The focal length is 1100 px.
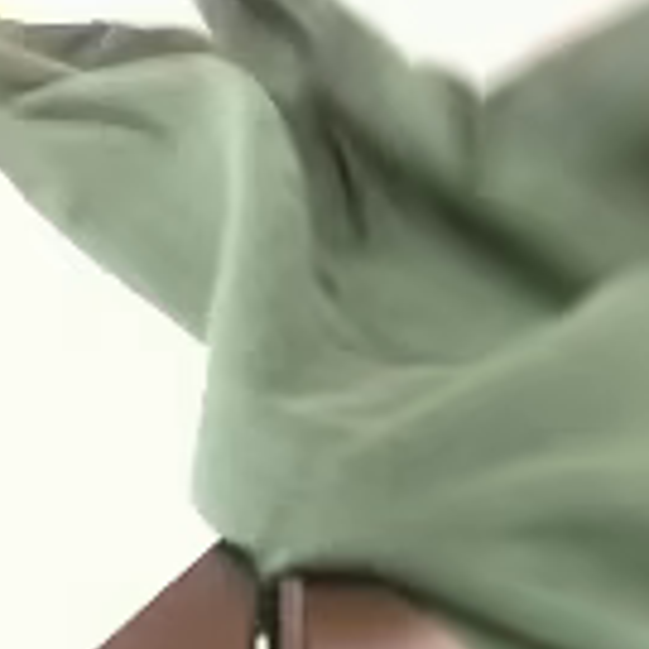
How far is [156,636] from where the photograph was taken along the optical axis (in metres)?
0.141

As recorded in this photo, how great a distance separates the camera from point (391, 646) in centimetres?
13.9

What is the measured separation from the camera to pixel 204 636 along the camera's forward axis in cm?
14.1

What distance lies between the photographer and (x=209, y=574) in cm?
16.4

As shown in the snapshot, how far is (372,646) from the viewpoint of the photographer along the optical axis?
0.139 m

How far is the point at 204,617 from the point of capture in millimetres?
148
